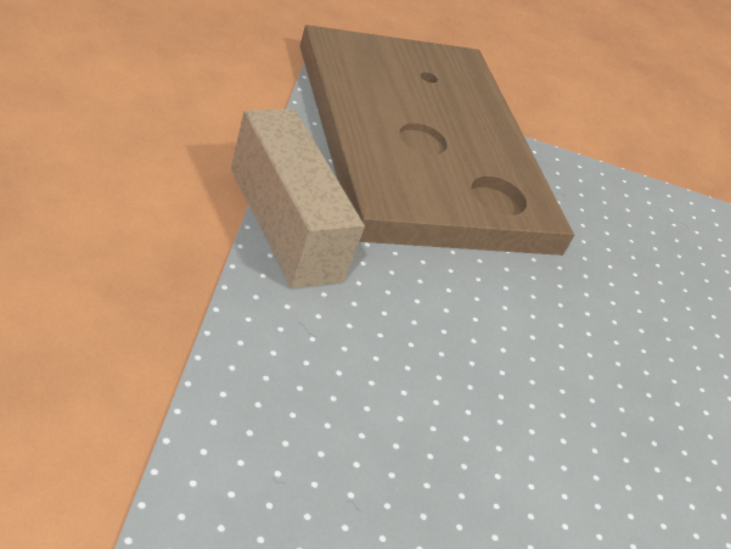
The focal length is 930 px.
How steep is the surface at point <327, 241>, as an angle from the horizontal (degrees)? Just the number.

90

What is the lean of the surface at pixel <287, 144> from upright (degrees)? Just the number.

90

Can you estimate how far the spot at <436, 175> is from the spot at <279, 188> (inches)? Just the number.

4

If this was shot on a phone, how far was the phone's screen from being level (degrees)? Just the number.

49

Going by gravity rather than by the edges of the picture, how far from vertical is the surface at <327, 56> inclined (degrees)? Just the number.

90

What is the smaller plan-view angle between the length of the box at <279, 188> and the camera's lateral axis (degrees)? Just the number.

65

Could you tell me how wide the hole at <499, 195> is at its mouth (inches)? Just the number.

1

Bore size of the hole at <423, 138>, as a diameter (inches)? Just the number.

1

